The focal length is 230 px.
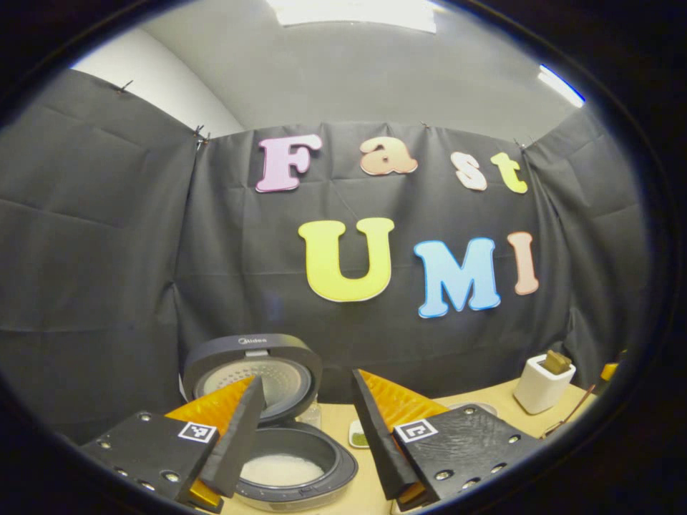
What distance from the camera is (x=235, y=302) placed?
2.540ft

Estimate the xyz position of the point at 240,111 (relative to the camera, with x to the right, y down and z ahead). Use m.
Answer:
(-1.261, -2.253, 2.229)

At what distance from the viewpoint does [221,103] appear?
1944 millimetres

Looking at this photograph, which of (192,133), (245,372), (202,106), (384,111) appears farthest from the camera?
(384,111)

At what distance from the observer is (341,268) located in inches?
32.26

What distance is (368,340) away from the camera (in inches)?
30.39

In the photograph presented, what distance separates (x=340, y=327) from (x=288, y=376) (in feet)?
1.478

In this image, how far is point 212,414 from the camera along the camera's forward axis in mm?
78

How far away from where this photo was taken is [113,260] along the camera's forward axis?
1.585ft

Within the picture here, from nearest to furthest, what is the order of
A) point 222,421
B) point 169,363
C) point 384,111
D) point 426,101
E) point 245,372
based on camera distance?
point 222,421
point 245,372
point 169,363
point 426,101
point 384,111

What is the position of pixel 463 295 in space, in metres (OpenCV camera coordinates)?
(0.477, 0.163, 0.802)

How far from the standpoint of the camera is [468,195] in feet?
2.982

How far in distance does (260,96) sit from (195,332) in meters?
2.925

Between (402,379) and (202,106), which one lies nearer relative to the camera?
(402,379)

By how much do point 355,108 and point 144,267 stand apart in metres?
2.866

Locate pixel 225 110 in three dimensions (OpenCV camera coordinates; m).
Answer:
(-1.415, -2.193, 2.067)

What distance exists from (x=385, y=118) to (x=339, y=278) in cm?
272.8

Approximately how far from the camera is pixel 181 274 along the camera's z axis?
0.785 meters

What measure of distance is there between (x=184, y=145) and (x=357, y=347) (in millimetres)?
1390

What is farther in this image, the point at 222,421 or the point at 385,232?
the point at 385,232

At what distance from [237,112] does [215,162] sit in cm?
223.2

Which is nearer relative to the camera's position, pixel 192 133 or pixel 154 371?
pixel 154 371

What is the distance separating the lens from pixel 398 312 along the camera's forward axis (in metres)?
0.795
